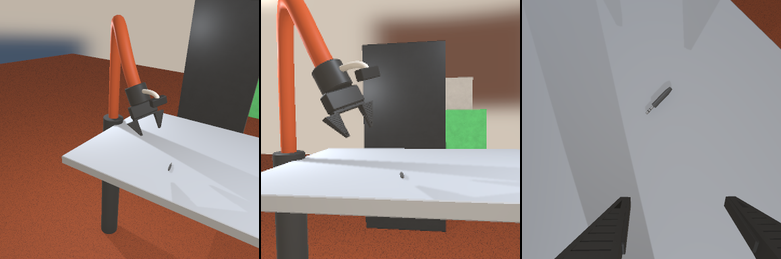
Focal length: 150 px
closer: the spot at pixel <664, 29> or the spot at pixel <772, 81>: the spot at pixel <772, 81>
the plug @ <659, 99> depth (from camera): 19.6 cm
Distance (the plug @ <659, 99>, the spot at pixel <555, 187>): 20.6 cm
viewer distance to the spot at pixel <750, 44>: 18.4 cm
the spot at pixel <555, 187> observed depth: 23.0 cm
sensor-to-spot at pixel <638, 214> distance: 19.9 cm
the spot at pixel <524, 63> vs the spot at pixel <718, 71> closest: the spot at pixel <718, 71>
